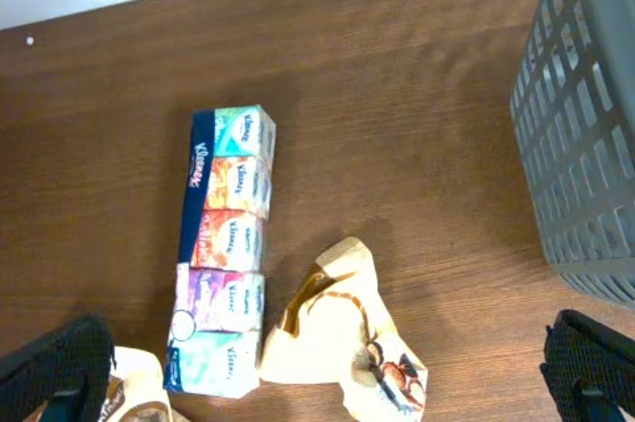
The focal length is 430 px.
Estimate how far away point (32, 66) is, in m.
0.552
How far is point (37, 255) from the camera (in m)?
0.483
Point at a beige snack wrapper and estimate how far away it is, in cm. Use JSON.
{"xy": [334, 343], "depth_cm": 38.0}
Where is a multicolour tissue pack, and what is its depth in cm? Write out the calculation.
Location: (217, 314)
Edges: (209, 394), (229, 109)
Span in the image = sqrt((229 - 209)^2 + (394 - 109)^2) = 286 px
Real span ≈ 26.2 cm
Distance from the camera = focal length * real span / span in the image = 430 * 26.2 / 286 = 39.4 cm
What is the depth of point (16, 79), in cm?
55.1
